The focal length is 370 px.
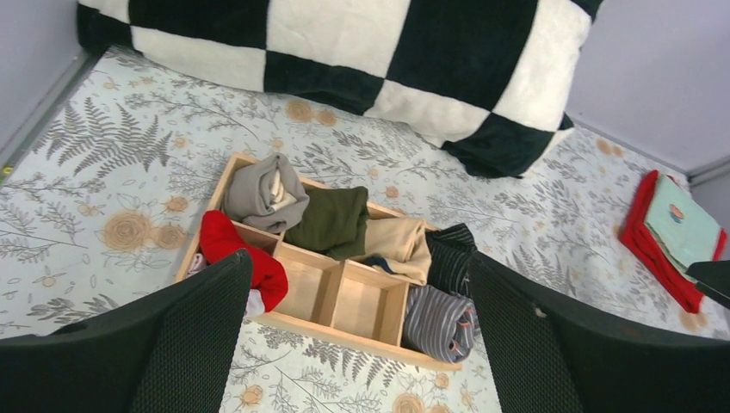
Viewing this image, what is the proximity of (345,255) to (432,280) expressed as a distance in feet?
0.352

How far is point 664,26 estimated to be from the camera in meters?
0.593

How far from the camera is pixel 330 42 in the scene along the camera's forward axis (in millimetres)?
424

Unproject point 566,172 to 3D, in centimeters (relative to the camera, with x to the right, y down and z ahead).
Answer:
(37.5, -7.1, 69.0)

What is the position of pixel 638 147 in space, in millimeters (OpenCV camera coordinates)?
(603, -140, 813)

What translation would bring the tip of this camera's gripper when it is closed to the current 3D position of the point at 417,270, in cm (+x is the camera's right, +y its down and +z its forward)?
(5.6, 4.4, 23.9)

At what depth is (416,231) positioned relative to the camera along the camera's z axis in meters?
0.429

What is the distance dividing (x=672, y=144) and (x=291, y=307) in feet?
2.933

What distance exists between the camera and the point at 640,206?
27.59 inches

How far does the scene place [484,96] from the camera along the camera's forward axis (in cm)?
46.9

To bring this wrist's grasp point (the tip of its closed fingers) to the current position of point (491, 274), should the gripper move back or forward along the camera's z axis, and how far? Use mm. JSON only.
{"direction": "back", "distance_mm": 26}

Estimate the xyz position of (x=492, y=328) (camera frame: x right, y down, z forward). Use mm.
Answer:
(41, 39, 121)

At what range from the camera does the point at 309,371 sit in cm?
39.5

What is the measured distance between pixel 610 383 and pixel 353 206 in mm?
331

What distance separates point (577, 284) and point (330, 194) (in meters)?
0.441

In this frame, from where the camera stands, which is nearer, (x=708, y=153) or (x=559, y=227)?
(x=559, y=227)

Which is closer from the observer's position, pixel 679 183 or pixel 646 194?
pixel 646 194

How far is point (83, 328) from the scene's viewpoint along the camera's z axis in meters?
0.073

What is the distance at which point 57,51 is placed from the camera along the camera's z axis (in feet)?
1.455

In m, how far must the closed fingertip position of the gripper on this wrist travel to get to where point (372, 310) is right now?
0.314

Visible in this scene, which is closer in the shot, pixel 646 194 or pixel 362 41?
pixel 362 41

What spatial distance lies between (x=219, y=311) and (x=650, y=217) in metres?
0.786

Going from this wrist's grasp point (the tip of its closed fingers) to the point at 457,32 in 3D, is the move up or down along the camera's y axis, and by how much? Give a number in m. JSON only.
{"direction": "up", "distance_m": 0.225}

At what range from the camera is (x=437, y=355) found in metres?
0.378

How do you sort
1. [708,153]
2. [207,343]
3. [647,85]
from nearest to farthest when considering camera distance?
[207,343]
[647,85]
[708,153]

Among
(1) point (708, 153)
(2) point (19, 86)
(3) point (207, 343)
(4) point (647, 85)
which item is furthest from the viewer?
(1) point (708, 153)

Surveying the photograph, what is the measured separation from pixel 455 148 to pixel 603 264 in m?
0.332
